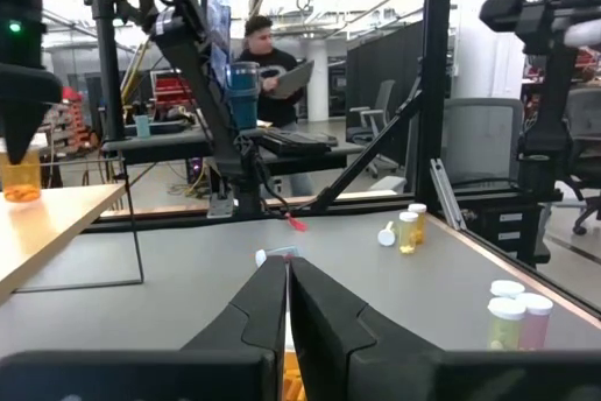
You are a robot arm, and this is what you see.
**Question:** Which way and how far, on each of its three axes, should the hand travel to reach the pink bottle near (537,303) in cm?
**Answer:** Roughly 24.2 centimeters to the right, 13.9 centimeters down and 18.7 centimeters forward.

